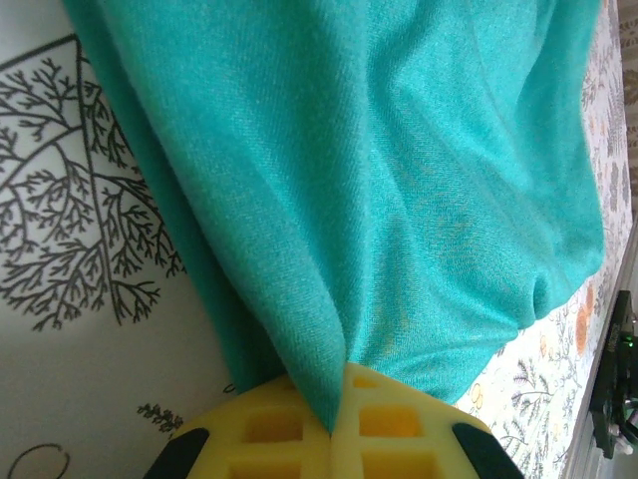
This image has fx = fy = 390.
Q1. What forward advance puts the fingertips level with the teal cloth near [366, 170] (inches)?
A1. 0.7

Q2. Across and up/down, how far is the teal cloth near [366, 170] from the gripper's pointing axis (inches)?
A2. 0.3 to the right and 1.9 up

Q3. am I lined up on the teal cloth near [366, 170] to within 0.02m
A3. nope

